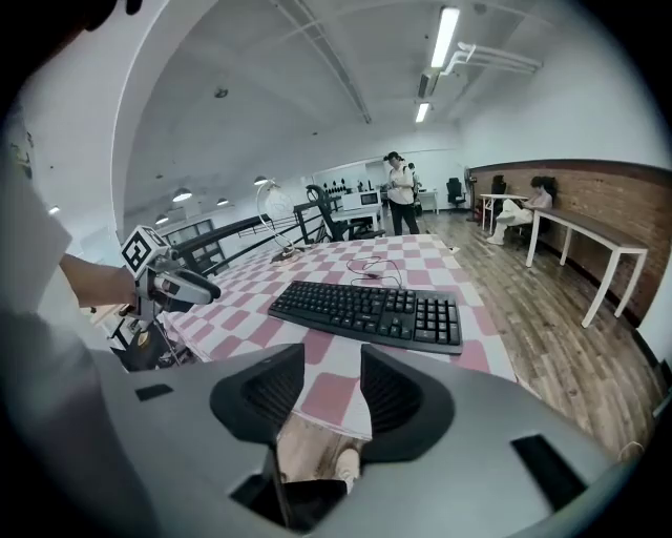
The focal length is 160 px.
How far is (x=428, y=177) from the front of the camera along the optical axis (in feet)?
15.489

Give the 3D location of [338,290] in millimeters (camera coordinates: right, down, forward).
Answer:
(11, 59, 400)

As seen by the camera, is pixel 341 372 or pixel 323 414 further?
pixel 341 372

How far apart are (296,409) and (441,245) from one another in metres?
0.732

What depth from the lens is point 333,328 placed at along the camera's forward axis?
0.308 m

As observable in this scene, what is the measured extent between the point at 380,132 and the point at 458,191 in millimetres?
3478

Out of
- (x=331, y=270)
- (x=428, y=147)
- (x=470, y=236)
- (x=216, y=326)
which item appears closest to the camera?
(x=216, y=326)

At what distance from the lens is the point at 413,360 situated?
63 millimetres

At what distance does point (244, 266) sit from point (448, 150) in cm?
677.9

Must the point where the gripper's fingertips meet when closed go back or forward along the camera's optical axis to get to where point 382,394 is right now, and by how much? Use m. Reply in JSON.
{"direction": "back", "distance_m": 0.040}

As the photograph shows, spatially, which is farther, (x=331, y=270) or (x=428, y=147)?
(x=428, y=147)

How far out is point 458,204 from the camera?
4.622m

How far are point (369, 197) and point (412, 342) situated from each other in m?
2.446

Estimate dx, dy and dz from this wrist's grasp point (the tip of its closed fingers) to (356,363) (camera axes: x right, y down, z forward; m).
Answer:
(0.045, 0.110, 0.137)

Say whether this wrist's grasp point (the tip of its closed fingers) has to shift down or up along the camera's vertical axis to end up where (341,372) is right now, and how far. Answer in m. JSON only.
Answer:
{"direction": "down", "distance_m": 0.121}

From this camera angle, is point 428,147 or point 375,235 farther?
point 428,147

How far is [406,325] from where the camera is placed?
0.264 m

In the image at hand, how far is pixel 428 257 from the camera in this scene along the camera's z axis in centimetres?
52.4

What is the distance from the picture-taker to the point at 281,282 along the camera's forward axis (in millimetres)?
595

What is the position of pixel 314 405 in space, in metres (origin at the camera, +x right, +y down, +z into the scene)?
(-0.029, 0.203, 0.189)

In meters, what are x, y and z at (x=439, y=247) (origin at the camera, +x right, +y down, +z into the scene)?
(0.439, -0.083, 0.585)

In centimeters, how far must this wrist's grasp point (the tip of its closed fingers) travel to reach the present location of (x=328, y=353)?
19.8

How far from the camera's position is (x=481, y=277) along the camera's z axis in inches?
59.50

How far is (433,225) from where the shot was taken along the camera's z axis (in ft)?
12.479

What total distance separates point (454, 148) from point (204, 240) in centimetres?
699.0

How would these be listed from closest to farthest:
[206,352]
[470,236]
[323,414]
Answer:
1. [323,414]
2. [206,352]
3. [470,236]

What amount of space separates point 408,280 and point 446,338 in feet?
0.773
